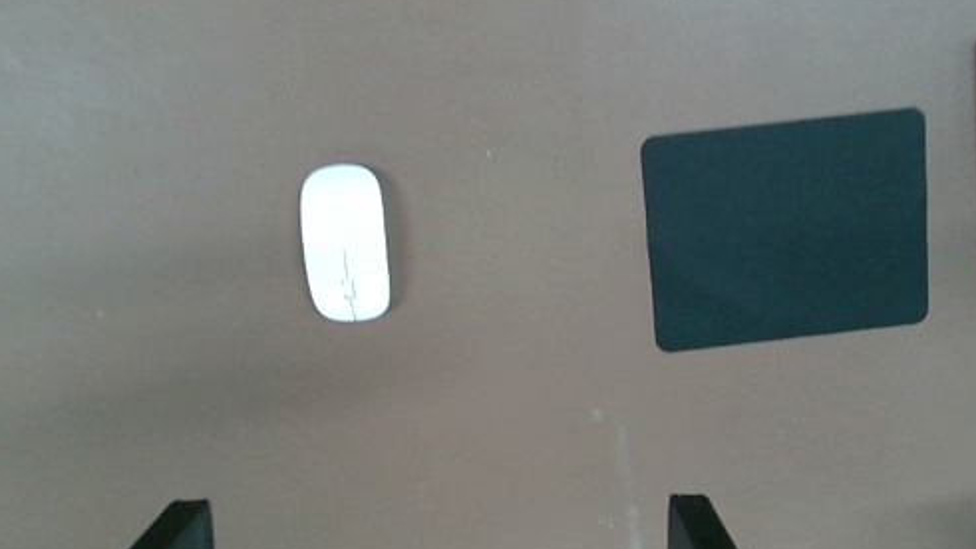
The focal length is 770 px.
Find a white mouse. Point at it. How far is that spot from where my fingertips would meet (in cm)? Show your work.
Where the fingertips would meet: pixel (444, 511), depth ≈ 16.4 cm
White mouse: pixel (342, 211), depth ≈ 54.4 cm
Forward = object depth − fingertip depth = 54.4 − 16.4 = 38.0 cm
Right of the fingertips ≈ -9.6 cm
Down from the fingertips ≈ -6.8 cm
Straight-line distance = √(forward² + right² + down²) = √(38.0² + (-9.6)² + (-6.8)²) = 39.8 cm
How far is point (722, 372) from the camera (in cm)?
58.0
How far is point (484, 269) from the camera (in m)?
0.563
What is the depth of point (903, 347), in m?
0.579
